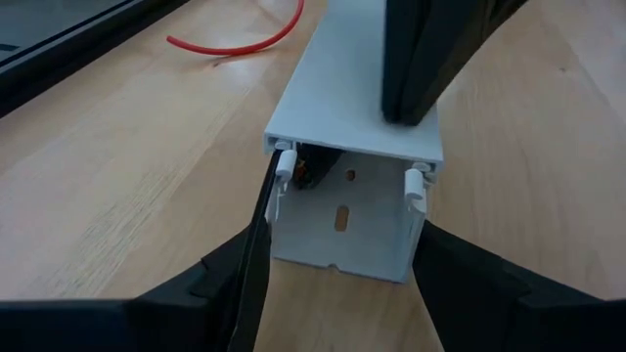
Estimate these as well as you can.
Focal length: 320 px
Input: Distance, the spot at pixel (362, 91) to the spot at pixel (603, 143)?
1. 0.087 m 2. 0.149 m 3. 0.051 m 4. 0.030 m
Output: 2. 0.149 m
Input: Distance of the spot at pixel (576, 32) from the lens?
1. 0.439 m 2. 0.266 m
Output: 2. 0.266 m
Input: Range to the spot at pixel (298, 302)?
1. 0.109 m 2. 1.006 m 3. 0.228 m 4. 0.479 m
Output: 1. 0.109 m
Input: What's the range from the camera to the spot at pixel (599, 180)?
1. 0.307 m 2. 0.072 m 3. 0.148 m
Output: 3. 0.148 m
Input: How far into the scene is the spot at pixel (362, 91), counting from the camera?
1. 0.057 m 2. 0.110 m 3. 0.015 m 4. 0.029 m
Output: 2. 0.110 m
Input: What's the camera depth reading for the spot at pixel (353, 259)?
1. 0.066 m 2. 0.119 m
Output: 2. 0.119 m
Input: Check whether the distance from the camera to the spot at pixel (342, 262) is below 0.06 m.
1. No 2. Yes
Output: 1. No
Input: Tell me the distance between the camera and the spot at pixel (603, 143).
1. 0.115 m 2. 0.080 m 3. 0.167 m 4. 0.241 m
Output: 3. 0.167 m
